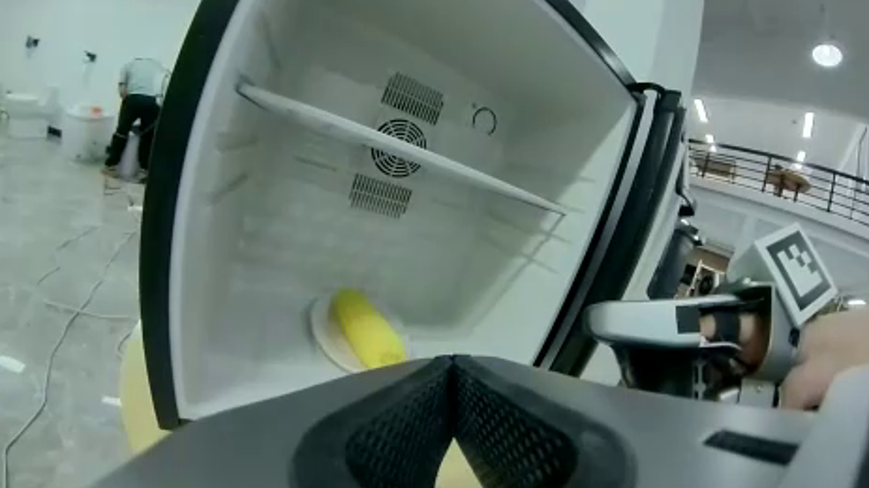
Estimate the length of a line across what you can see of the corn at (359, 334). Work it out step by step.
Real size ≈ 5.6 cm
Edges: (347, 344), (383, 317)
Size in pixels = √((383 − 347)² + (344 − 317)²) = 45 px
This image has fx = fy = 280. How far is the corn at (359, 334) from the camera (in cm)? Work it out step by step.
Distance from the camera = focal length × real size ÷ size in pixels = 280 × 5.6 ÷ 45 = 34.8 cm
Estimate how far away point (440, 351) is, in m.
0.394
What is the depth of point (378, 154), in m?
0.376
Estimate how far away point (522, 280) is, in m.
0.382
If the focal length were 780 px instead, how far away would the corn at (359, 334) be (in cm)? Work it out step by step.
Distance from the camera = focal length × real size ÷ size in pixels = 780 × 5.6 ÷ 45 = 97.1 cm
